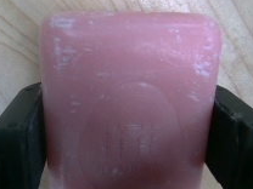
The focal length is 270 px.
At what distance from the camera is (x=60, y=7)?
3.51 inches

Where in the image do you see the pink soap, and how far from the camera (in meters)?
(129, 124), 0.069 meters

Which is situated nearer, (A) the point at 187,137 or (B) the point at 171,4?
(A) the point at 187,137

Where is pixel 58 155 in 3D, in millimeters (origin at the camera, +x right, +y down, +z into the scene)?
(-19, 17, 71)

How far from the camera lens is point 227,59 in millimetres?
107

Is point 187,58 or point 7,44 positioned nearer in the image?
point 187,58

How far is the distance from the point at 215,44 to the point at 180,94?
0.015 metres

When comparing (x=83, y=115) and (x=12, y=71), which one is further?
(x=12, y=71)

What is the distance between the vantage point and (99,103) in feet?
0.220

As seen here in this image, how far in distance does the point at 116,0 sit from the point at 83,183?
0.061 meters

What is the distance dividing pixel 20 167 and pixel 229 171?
55mm

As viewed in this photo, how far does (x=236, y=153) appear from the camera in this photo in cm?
7.2

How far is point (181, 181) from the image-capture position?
77 mm

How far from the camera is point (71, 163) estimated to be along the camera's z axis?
7.1cm

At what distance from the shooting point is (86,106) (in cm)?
6.7

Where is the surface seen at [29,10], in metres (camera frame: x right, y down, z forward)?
(-0.033, -0.029, 0.088)

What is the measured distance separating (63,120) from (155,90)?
25mm

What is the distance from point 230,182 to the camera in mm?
75
